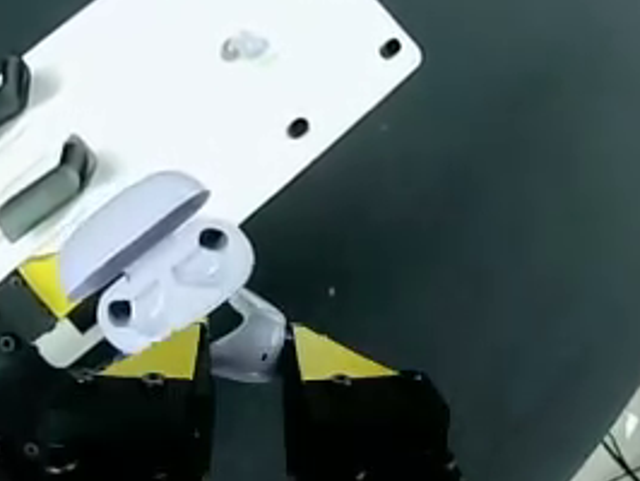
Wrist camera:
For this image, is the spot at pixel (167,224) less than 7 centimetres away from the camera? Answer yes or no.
No.
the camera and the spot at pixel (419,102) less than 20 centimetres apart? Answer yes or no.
No.
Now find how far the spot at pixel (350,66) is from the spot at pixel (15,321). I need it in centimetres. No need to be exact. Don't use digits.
Twenty-four centimetres.
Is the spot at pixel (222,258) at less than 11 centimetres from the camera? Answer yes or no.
No.
